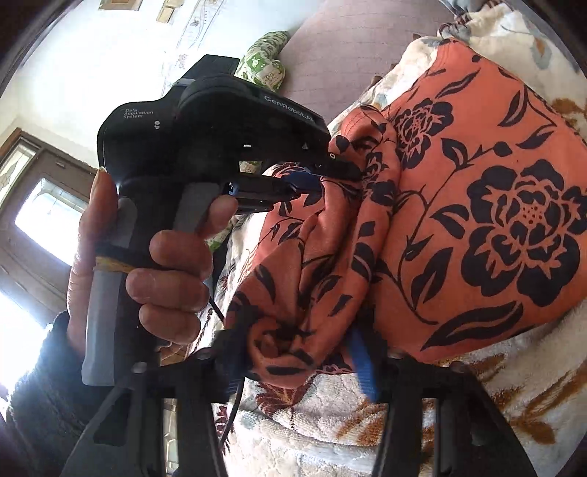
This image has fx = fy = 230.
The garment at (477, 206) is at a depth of 8.0 cm.
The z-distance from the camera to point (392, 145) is 14.7 cm.
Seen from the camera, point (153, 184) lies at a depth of 9.6 cm.
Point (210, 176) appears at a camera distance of 10.7 cm.
